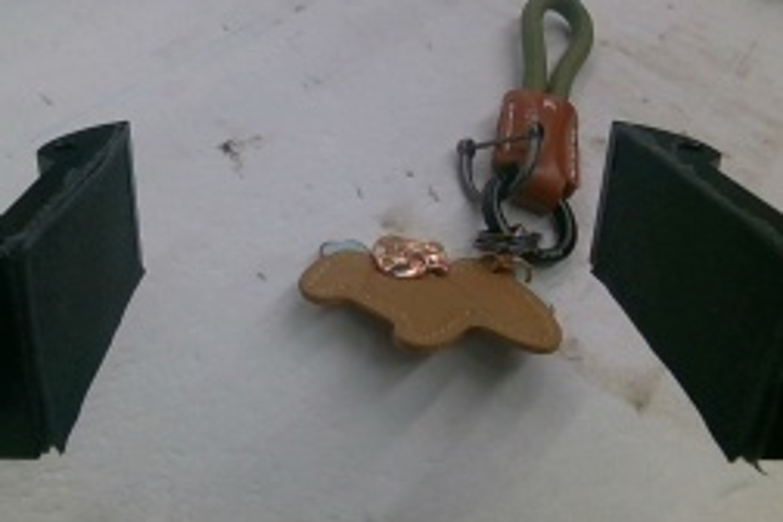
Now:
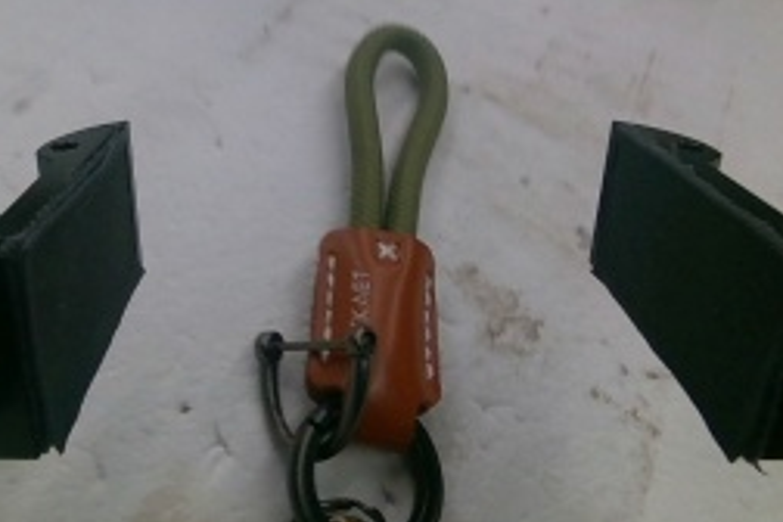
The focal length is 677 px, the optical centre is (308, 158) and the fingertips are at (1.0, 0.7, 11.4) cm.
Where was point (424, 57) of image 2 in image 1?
[577, 15]
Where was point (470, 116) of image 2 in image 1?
[607, 58]
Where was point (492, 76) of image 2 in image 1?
[625, 38]
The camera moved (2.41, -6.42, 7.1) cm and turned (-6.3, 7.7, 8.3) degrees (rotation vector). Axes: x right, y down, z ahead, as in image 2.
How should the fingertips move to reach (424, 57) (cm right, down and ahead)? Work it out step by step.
Match in image 1: (577, 15)
Lens distortion: small
With the camera's turn undone = (577, 15) rotated by (6.3, -7.7, -8.3) degrees = (455, -88)
Disparity in y = -88 - 57 = -145 px
Pixels from centre = -88 - 158 = -246 px
Depth = (focal length · move down - pixels from centre · move ahead) / disparity = (677 · (-6.42) - (-246) · 7.1) / (-145) = (-4346.34 - (-1746.6)) / (-145) = -2599.74 / (-145) = 17.9 cm
Right of the camera = (x - centre x) · depth / focal length = (424 - 308) · 17.9 / 677 = 3.1 cm
Down from the camera = (y - centre y) · depth / focal length = (57 - 158) · 17.9 / 677 = -2.7 cm
From the fingertips = (right, down, depth) - fingertips = (3.1, -2.7, 17.9) - (1.0, 0.7, 11.4) = (2.1, -3.4, 6.5) cm
Between the fingers? no
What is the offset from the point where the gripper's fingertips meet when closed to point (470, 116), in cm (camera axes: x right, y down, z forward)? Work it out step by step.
Match in image 1: (607, 58)
Lens distortion: small
With the camera's turn undone = (607, 58) rotated by (6.3, -7.7, -8.3) degrees = (488, -48)
Disparity in y = -48 - 116 = -164 px
Pixels from centre = -48 - 158 = -206 px
Depth = (focal length · move down - pixels from centre · move ahead) / disparity = (677 · (-6.42) - (-206) · 7.1) / (-164) = (-4346.34 - (-1462.6)) / (-164) = -2883.74 / (-164) = 17.6 cm
Right of the camera = (x - centre x) · depth / focal length = (470 - 308) · 17.6 / 677 = 4.2 cm
Down from the camera = (y - centre y) · depth / focal length = (116 - 158) · 17.6 / 677 = -1.1 cm
From the fingertips = (right, down, depth) - fingertips = (4.2, -1.1, 17.6) - (1.0, 0.7, 11.4) = (3.2, -1.8, 6.2) cm
Between the fingers? no
